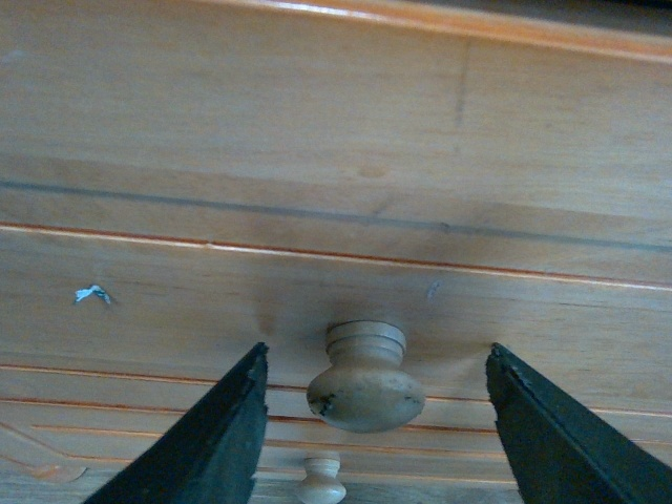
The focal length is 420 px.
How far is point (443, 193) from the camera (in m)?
0.062
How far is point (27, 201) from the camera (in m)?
0.066
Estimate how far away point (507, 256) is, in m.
0.072
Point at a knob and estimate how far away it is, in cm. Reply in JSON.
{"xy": [365, 377], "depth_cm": 8.1}
